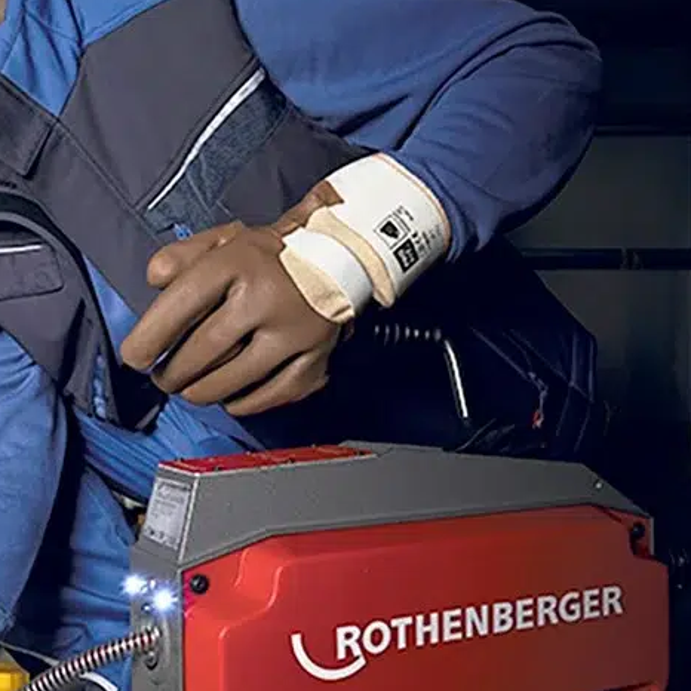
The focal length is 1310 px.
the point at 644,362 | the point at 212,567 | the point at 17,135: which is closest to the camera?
the point at 212,567

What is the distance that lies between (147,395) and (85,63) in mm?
369

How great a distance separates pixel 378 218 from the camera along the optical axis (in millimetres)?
1055

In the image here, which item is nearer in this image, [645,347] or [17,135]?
[17,135]

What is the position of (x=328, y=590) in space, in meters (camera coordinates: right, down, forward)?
(-0.01, 0.19, 1.01)

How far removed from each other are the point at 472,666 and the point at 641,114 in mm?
4863

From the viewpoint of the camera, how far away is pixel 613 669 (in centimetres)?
122

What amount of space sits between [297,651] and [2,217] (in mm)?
557

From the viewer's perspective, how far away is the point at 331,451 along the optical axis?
1.10 metres

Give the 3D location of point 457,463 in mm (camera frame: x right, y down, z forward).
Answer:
(93, 100, 1127)

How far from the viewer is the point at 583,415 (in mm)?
1470

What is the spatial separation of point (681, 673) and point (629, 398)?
381 cm

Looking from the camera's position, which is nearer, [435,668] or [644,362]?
[435,668]

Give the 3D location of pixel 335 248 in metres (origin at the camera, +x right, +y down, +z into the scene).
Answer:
(-0.01, -0.08, 1.02)

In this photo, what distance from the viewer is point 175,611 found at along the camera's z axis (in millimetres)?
994

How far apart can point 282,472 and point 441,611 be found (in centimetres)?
18

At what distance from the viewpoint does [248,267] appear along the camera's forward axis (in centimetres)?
100

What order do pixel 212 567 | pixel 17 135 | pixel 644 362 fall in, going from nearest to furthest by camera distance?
pixel 212 567 → pixel 17 135 → pixel 644 362

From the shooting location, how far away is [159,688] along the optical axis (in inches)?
40.4

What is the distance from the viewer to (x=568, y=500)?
1.20 meters

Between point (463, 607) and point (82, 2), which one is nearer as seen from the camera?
point (463, 607)

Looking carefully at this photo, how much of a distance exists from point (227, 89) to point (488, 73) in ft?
0.81

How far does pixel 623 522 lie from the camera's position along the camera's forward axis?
4.00ft
